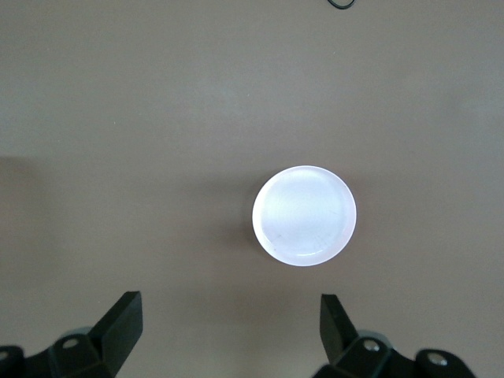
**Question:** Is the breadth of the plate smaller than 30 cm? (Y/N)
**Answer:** Y.

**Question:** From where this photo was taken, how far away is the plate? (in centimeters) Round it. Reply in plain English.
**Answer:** I'd estimate 56 cm.

